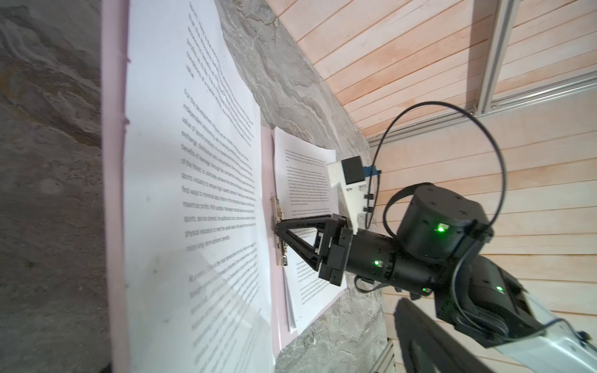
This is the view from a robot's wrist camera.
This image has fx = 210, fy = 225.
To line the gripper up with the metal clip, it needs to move 2 centimetres left.
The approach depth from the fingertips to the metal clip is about 21 centimetres.
